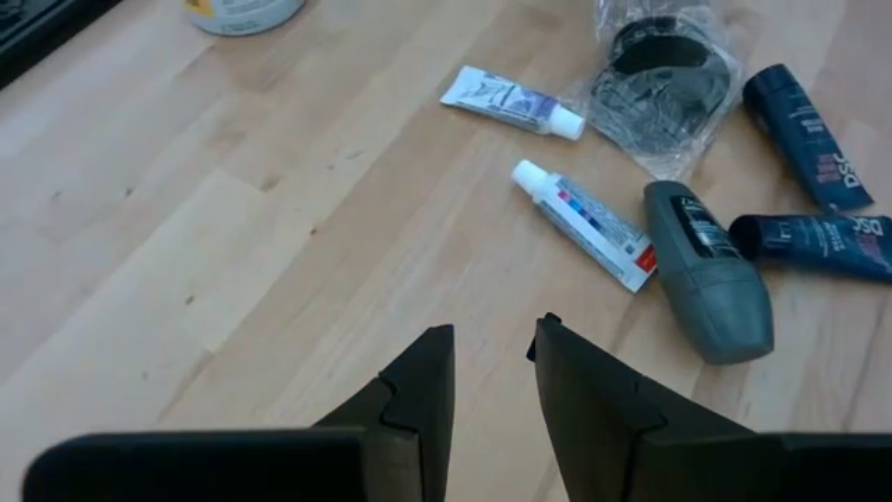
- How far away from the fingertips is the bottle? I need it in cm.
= 15.2
